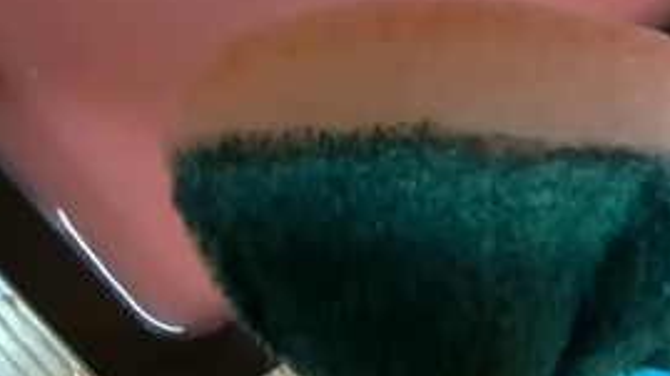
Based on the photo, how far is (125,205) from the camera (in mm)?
262

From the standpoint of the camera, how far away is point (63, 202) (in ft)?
0.850

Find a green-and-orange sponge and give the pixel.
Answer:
(474,242)

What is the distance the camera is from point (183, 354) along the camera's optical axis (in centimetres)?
27.0

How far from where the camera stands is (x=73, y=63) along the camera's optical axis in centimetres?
24.6

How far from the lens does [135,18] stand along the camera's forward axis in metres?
0.244

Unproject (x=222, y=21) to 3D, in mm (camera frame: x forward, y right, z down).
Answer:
(247, -33, -50)

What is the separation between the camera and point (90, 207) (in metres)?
0.261

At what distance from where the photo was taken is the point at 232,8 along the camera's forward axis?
24.6cm

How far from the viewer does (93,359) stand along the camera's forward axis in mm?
242
